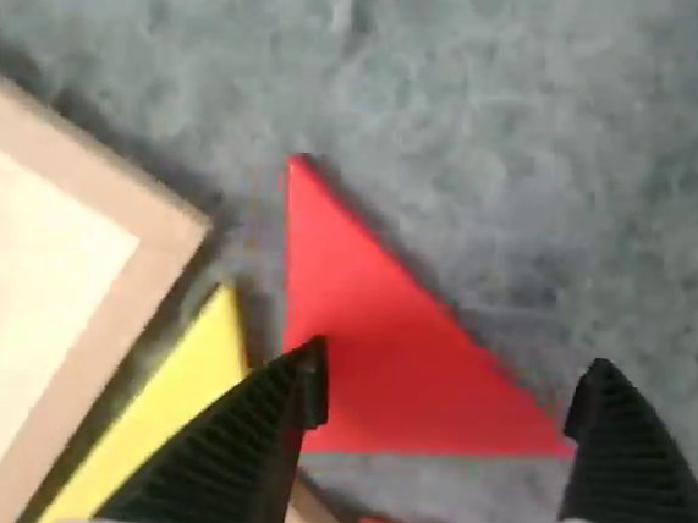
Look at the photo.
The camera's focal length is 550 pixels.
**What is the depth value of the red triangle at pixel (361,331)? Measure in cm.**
12.5cm

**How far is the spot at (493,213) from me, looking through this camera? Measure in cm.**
12.3cm

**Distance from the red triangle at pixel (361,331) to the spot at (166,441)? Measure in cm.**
4.9cm

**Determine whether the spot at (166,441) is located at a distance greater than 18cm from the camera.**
No

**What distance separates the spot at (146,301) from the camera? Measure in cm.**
11.5cm

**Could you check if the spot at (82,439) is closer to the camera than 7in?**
Yes

